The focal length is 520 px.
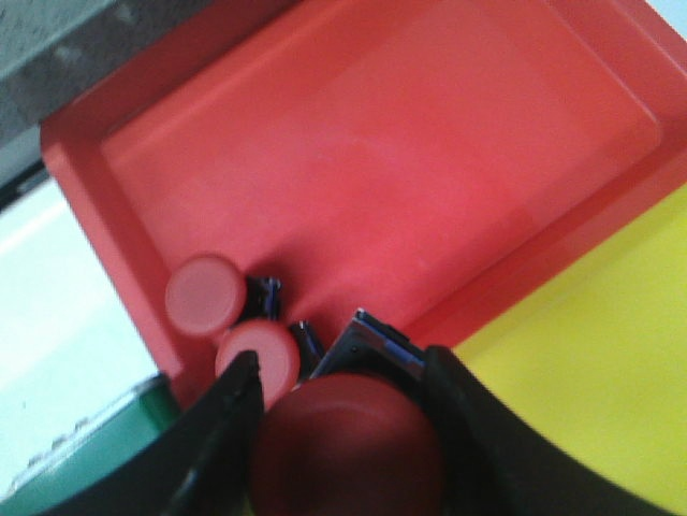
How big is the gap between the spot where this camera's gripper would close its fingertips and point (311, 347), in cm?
16.0

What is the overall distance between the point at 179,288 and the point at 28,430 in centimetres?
16.5

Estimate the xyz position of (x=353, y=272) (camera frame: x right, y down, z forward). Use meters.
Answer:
(0.004, 0.015, 0.309)

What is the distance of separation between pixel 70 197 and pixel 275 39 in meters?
0.16

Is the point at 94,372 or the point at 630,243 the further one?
the point at 94,372

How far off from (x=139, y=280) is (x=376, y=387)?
0.24 metres

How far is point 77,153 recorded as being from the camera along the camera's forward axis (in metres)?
0.33

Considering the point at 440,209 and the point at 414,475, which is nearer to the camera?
the point at 414,475

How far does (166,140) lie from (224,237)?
0.258ft

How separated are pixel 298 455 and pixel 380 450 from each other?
1.4cm

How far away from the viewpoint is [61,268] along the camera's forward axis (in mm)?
338

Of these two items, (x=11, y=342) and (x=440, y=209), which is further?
(x=11, y=342)

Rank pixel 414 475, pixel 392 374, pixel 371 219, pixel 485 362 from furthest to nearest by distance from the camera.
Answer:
pixel 371 219
pixel 485 362
pixel 392 374
pixel 414 475

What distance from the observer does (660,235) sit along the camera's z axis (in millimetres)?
290

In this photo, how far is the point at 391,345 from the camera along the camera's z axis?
12.4cm

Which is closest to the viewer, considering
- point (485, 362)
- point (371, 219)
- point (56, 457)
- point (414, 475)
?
point (414, 475)

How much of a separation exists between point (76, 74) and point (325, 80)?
144 millimetres

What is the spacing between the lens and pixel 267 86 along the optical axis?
1.118 feet

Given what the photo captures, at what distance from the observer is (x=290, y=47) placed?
345 mm

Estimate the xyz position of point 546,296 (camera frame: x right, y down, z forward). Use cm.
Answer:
(10.8, 2.7, 28.6)

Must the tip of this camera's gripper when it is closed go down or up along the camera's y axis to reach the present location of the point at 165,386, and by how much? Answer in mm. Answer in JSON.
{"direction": "down", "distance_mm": 36}

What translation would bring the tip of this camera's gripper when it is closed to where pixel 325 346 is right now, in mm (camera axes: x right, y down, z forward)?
(-13, 25, 184)

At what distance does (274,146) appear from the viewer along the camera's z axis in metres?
0.33

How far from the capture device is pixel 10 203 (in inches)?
13.90

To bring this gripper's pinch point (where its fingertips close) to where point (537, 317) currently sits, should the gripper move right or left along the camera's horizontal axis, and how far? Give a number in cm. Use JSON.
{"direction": "right", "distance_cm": 10.3}

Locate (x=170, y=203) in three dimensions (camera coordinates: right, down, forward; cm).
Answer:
(-11.2, -2.7, 33.4)

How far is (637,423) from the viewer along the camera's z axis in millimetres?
271
